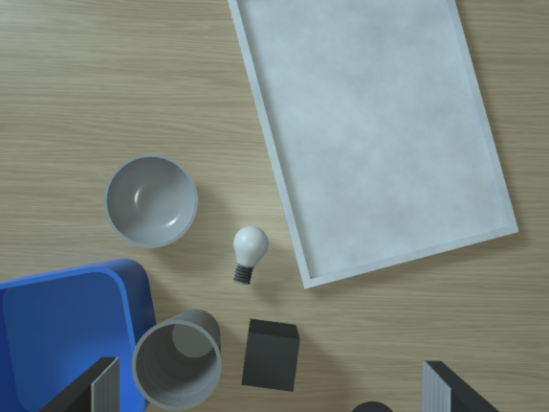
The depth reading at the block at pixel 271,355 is 332 millimetres.
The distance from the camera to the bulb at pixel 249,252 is 347 millimetres.
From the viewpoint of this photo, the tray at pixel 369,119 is 380 millimetres away.
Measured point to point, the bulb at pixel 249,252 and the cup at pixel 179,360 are 121 millimetres apart.
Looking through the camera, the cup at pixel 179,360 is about 358 millimetres away.
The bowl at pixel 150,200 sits 373 millimetres from the camera.
